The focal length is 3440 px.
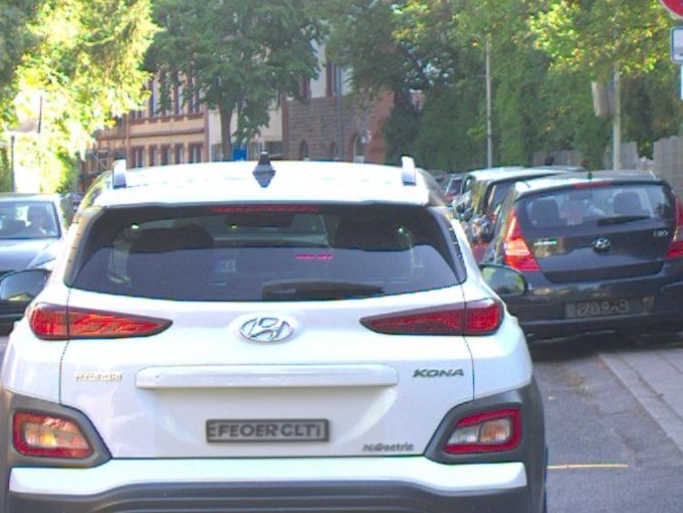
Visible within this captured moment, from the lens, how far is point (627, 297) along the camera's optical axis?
27.3 meters

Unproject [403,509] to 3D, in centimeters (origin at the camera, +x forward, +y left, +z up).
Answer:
(1025, -18, -75)

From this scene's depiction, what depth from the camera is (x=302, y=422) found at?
10.3m

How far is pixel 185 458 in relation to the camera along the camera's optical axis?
1031cm

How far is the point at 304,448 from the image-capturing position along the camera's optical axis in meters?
10.3

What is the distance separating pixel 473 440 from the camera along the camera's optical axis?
34.1 ft

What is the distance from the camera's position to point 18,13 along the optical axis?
175 ft

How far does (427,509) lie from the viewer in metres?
10.3

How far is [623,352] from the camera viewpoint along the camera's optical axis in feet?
91.8

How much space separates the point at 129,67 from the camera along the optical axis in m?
79.0
